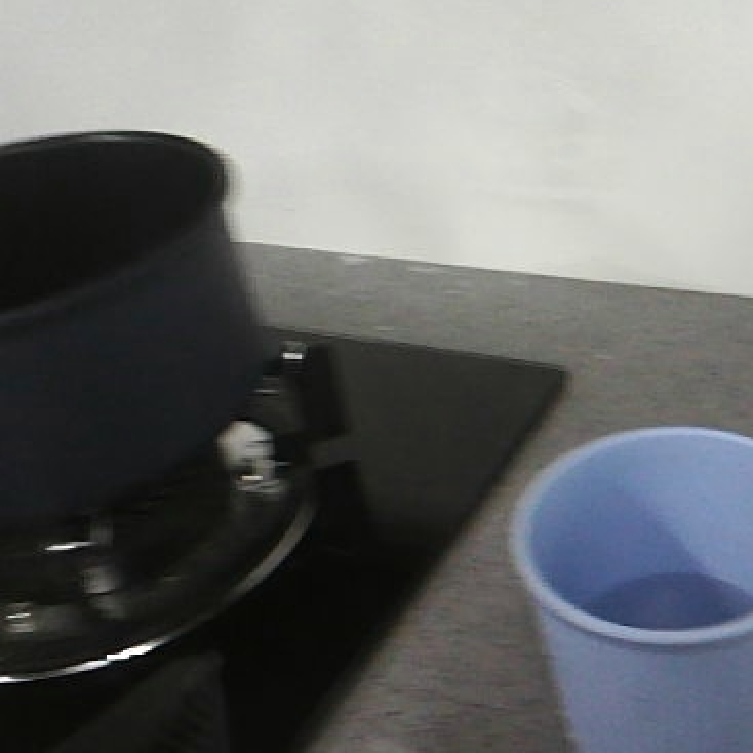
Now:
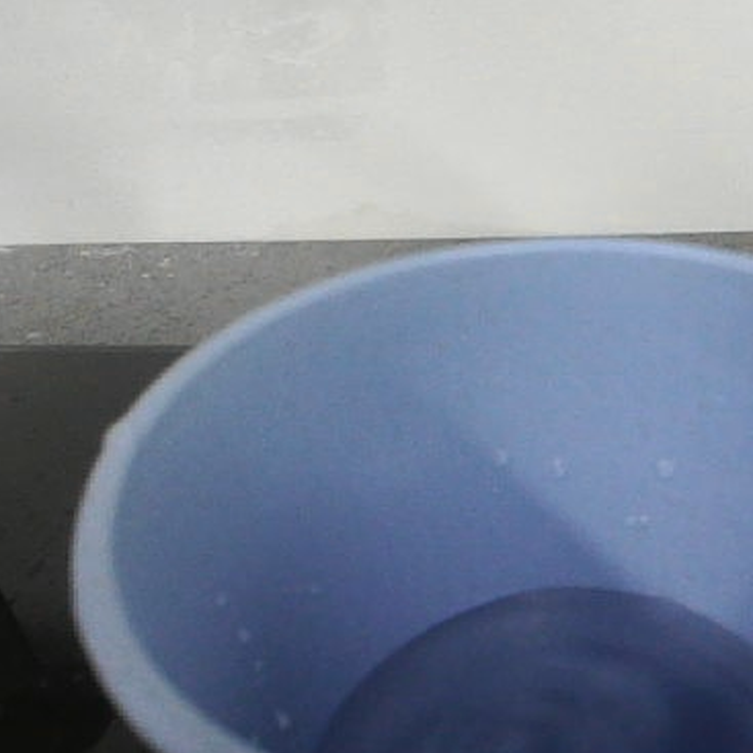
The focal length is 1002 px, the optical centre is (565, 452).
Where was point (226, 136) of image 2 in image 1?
[515, 205]
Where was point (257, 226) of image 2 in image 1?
[526, 263]
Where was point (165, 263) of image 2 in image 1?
[464, 284]
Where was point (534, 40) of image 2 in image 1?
[728, 168]
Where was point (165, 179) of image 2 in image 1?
[471, 227]
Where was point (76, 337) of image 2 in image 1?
[409, 334]
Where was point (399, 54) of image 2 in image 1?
[635, 168]
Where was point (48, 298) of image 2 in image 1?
[391, 301]
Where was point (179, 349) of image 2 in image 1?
[471, 354]
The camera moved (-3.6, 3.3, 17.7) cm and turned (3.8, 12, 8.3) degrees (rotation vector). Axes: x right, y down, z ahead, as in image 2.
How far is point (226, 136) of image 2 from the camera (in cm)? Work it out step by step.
In image 1: (515, 205)
Lens distortion: small
Corrected for the turn = (515, 205) rotated by (-3.8, -12, -8.3) degrees = (270, 292)
Parallax in y = 292 − 136 = 156 px
Pixels from centre = 292 − 452 = -160 px
Depth = (focal length × move down − pixels from centre × move ahead) / parallax = (1002 × 3.3 − (-160) × 17.7) / 156 = (3306.6 − (-2832)) / 156 = 6138.6 / 156 = 39.4 cm
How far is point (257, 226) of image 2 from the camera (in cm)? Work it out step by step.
In image 1: (526, 263)
Lens distortion: small
Corrected for the turn = (526, 263) rotated by (-3.8, -12, -8.3) degrees = (290, 349)
Parallax in y = 349 − 226 = 123 px
Pixels from centre = 349 − 452 = -103 px
Depth = (focal length × move down − pixels from centre × move ahead) / parallax = (1002 × 3.3 − (-103) × 17.7) / 123 = (3306.6 − (-1823.1)) / 123 = 5129.7 / 123 = 41.7 cm
